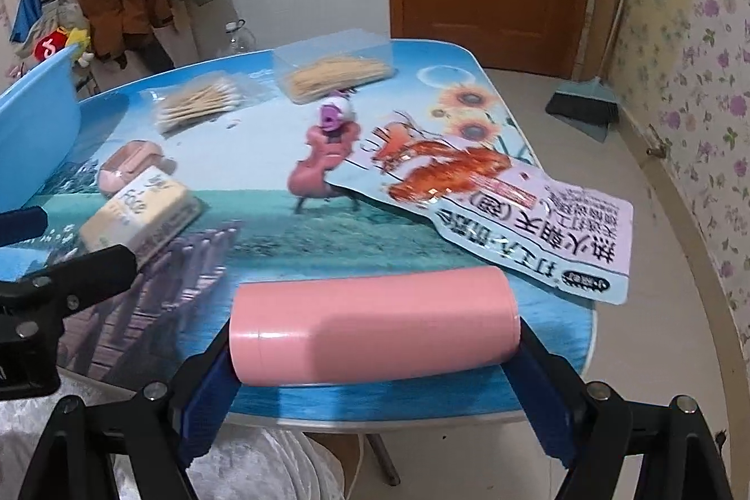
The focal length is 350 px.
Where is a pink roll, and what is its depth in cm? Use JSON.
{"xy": [374, 327], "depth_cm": 9.4}
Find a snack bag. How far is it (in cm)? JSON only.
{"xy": [493, 204], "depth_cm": 16.0}
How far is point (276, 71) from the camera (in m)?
0.268
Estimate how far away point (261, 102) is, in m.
0.257
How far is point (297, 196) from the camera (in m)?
0.181
